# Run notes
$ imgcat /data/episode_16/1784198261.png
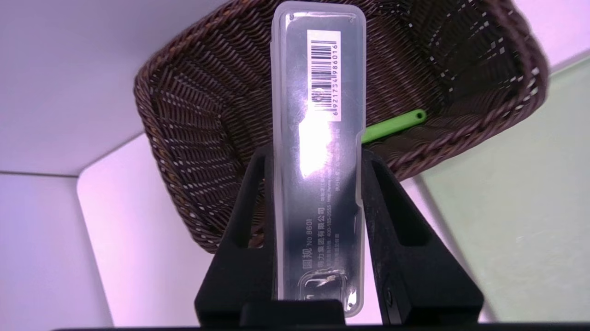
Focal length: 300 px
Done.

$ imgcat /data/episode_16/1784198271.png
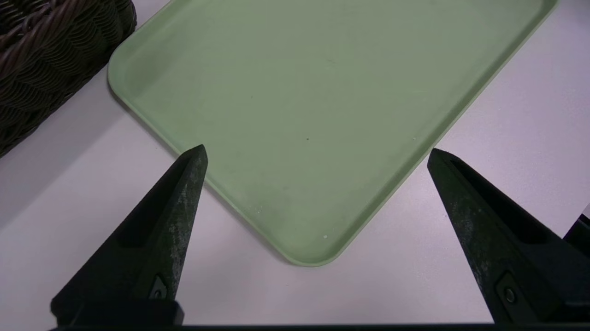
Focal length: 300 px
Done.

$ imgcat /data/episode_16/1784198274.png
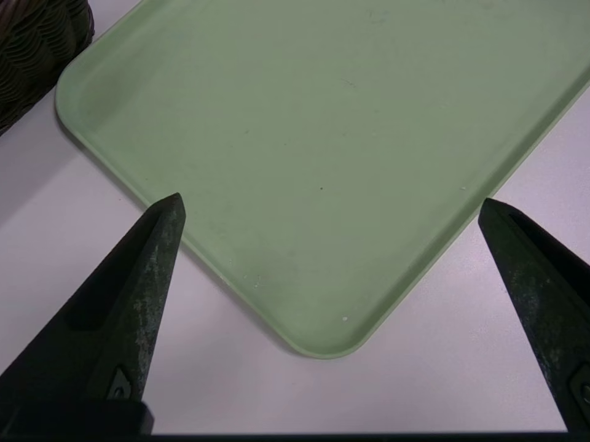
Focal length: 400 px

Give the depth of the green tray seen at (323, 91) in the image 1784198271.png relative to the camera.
27.7 cm
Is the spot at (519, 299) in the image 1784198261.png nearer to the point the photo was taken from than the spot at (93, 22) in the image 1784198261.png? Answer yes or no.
No
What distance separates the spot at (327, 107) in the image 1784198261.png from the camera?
14.6 cm
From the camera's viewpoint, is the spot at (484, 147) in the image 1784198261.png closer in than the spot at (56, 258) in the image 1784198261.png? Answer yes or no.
Yes
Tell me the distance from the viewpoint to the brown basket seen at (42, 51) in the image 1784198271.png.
19.1 cm
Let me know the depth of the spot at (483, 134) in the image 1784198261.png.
20.3 cm
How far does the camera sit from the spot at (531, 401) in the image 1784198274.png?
24.9 cm
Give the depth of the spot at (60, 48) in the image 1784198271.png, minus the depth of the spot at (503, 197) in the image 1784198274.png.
-6.0 cm
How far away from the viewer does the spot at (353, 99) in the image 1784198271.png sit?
27.6 cm
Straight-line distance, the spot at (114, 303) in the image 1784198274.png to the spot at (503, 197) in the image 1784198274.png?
26.5 cm
